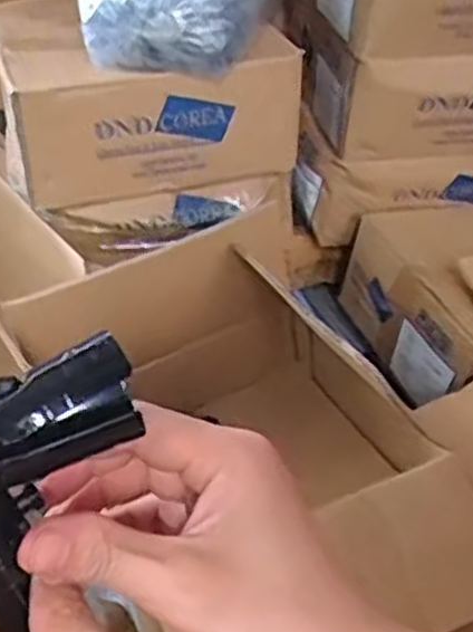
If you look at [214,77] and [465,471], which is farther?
[214,77]

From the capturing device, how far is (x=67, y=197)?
0.939 m

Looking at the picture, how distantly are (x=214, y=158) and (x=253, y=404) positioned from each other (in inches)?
11.77

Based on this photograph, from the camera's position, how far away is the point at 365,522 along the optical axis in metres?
0.716

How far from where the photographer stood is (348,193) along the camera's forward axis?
3.551 feet

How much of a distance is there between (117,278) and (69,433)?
58.0cm

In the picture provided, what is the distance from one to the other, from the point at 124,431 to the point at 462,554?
0.522 metres

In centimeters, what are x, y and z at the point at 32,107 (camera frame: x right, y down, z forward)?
(-21.2, -21.6, 85.4)

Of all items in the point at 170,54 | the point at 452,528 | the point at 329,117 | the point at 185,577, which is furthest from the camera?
the point at 329,117

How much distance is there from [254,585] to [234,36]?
0.712 meters

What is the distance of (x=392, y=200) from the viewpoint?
1.100 metres

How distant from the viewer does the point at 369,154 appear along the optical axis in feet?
3.436

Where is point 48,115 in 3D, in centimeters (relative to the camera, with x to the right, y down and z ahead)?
(-19.7, -20.9, 86.1)

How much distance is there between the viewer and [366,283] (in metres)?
1.039

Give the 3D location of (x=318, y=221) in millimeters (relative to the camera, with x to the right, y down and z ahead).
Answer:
(111, -127, 1121)

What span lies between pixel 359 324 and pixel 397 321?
0.214 feet

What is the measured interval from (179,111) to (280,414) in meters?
0.380

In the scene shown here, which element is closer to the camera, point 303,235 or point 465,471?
point 465,471

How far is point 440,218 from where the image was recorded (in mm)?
1127

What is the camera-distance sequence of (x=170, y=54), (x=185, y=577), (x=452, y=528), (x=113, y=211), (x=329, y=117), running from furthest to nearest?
1. (x=329, y=117)
2. (x=113, y=211)
3. (x=170, y=54)
4. (x=452, y=528)
5. (x=185, y=577)

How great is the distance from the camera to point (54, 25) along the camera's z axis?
41.99 inches

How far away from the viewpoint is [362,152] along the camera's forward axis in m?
1.045

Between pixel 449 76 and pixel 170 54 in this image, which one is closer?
pixel 170 54
